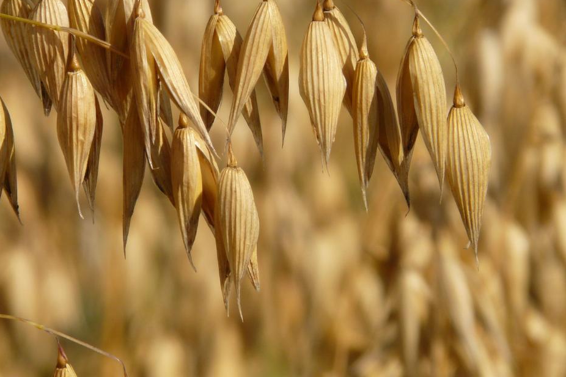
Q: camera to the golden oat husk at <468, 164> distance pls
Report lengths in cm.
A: It's 16.2 centimetres away.
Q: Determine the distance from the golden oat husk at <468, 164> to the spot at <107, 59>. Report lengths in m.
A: That's roughly 0.052 metres.
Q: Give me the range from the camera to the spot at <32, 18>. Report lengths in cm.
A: The camera is 15.6 centimetres from the spot at <32, 18>.
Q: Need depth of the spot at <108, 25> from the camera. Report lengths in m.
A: Close to 0.160 metres.
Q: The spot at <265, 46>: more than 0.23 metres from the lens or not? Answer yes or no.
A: No
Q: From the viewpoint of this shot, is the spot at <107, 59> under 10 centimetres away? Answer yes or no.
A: No
